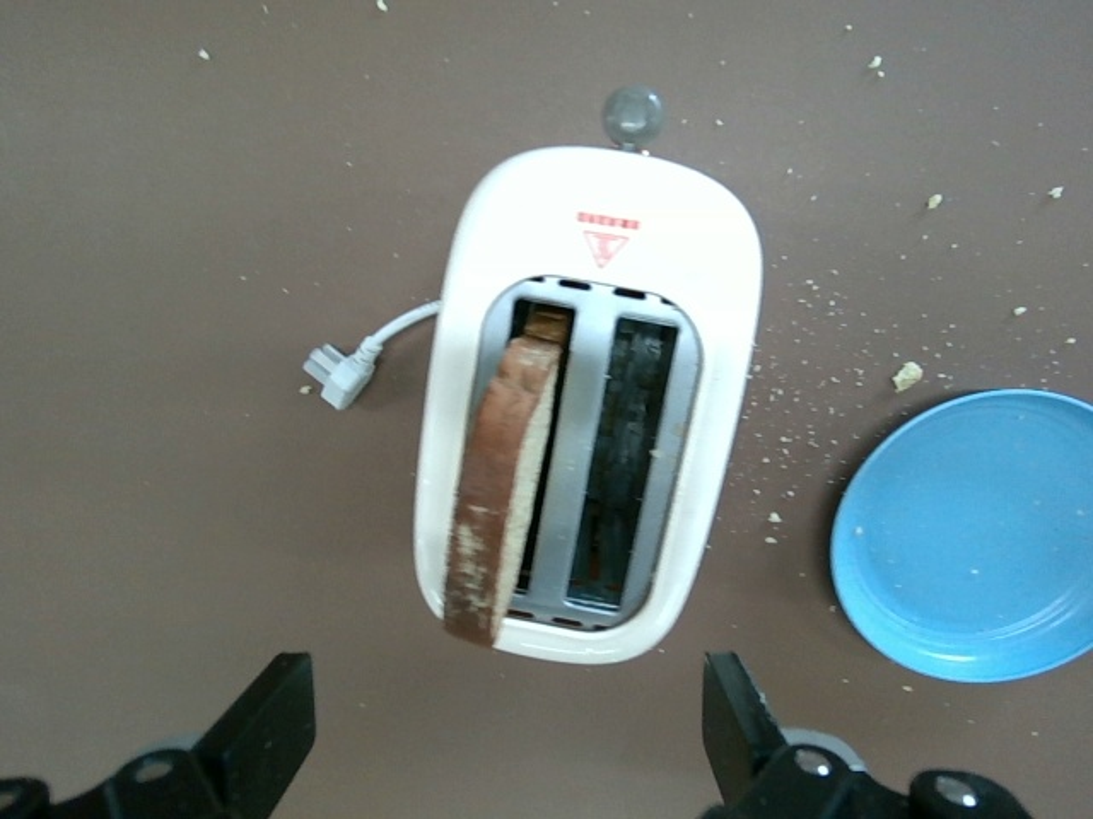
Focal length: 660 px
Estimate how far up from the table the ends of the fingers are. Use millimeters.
282
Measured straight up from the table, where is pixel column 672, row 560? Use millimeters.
164
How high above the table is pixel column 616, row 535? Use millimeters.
149
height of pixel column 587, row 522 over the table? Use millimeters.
149
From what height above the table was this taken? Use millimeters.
426
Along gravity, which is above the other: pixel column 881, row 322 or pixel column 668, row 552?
pixel column 668, row 552
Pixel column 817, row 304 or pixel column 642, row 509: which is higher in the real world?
pixel column 642, row 509
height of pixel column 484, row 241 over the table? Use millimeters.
163
